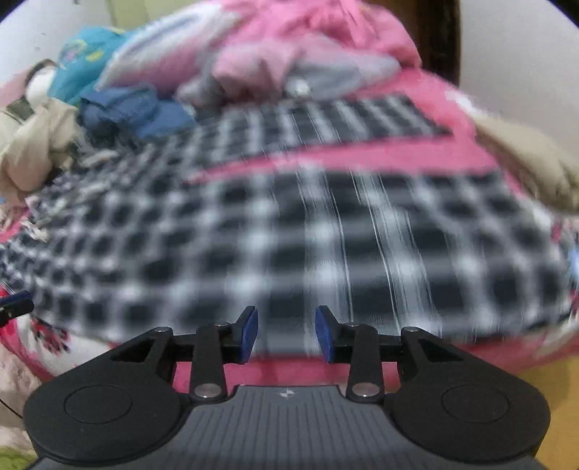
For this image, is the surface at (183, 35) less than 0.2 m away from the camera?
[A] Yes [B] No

[B]

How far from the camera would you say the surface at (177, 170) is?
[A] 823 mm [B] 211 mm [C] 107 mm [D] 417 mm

[D]

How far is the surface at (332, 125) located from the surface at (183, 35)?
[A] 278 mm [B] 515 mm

[B]

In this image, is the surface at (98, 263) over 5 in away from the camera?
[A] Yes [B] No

[A]

